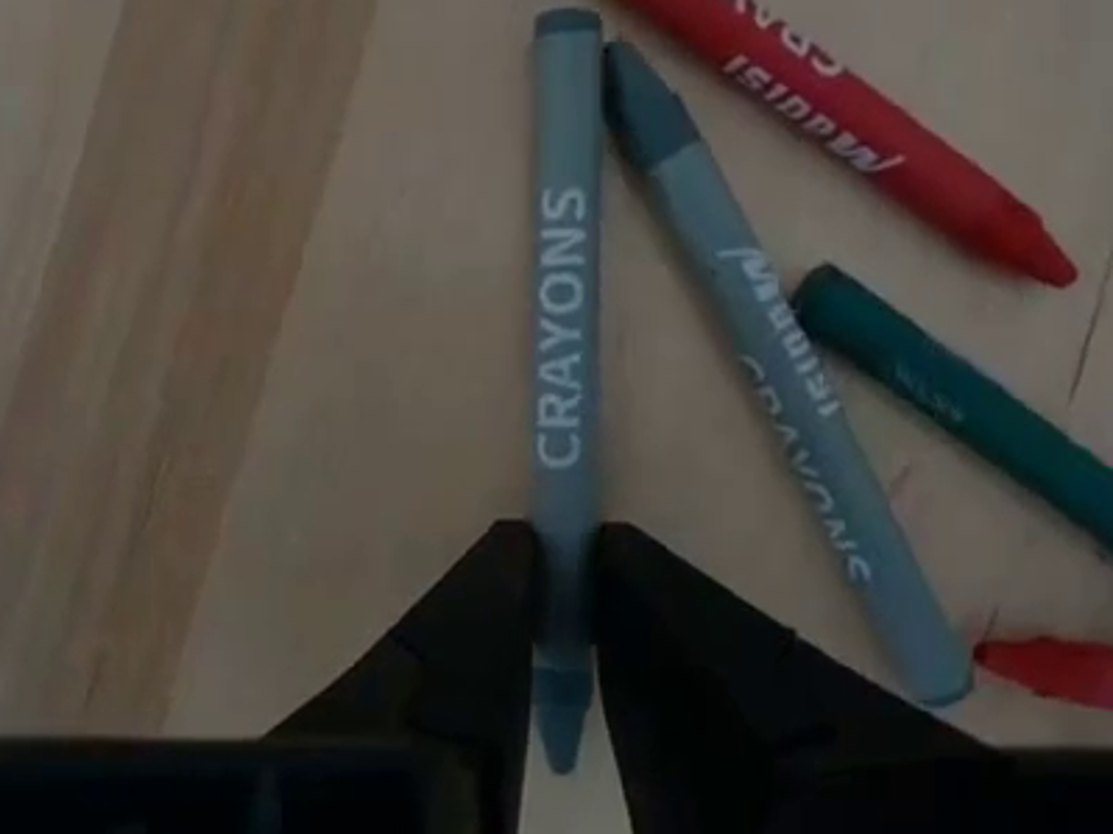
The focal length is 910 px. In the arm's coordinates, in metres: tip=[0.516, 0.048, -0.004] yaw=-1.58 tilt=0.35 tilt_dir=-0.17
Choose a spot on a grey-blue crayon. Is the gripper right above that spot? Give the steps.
Grey-blue crayon: at (562, 366)
Going straight down, the gripper lands at: (577, 575)
Gap right in the image ~ -0.003 m
Gap up in the image ~ 0.025 m
Image right, in the arm's axes = (cos(yaw), sin(yaw)) = (cos(-1.58), sin(-1.58)) = (-0.009, -1.000)
Image up, in the arm's axes = (-sin(yaw), cos(yaw)) = (1.000, -0.009)
Move = gap right * image right + gap up * image up = -0.003 * (-0.009, -1.000) + 0.025 * (1.000, -0.009) = (0.025, 0.003) m
Goal = tip + move = (0.516, 0.048) + (0.025, 0.003) = (0.541, 0.051) m
Length of the move = sqrt(0.025**2 + 0.003**2) = 0.025 m
Lined up (within 0.02 m)? 0.025 >= 0.02, so no
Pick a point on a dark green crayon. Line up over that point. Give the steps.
Dark green crayon: at (1047, 467)
Going straight down, the gripper lands at: (577, 575)
Gap right in the image ~ 0.056 m
Gap up in the image ~ 0.013 m
Image right, in the arm's axes = (cos(yaw), sin(yaw)) = (cos(-1.58), sin(-1.58)) = (-0.009, -1.000)
Image up, in the arm's axes = (-sin(yaw), cos(yaw)) = (1.000, -0.009)
Move = gap right * image right + gap up * image up = 0.056 * (-0.009, -1.000) + 0.013 * (1.000, -0.009) = (0.012, -0.056) m
Goal = tip + move = (0.516, 0.048) + (0.012, -0.056) = (0.528, -0.008) m
Length of the move = sqrt(0.012**2 + (-0.056)**2) = 0.057 m
Lined up to begin with (within 0.02 m)? 0.057 >= 0.02, so no
